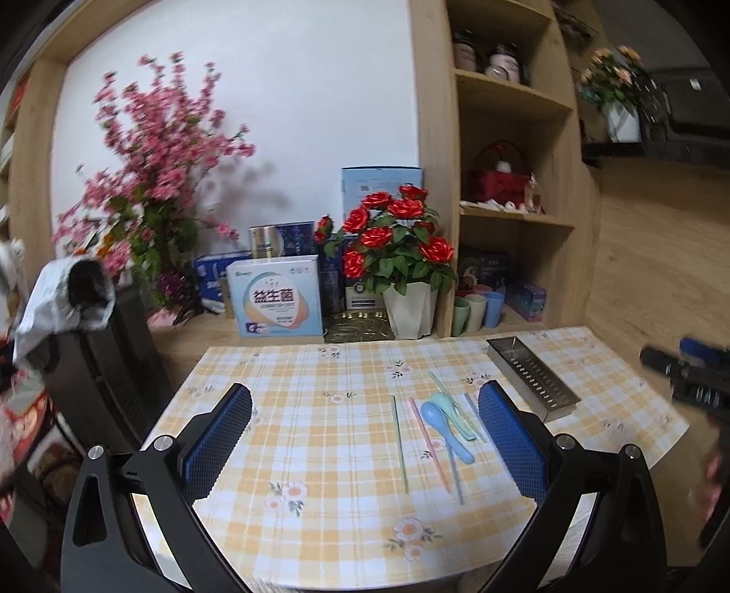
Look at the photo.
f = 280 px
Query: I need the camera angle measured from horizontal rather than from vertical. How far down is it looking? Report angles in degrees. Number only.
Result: 21
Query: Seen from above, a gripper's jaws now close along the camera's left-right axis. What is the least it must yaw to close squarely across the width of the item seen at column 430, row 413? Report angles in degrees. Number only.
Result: 27
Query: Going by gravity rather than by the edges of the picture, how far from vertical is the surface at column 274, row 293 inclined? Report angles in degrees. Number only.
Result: 1
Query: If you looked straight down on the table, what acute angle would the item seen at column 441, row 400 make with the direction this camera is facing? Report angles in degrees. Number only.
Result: 20
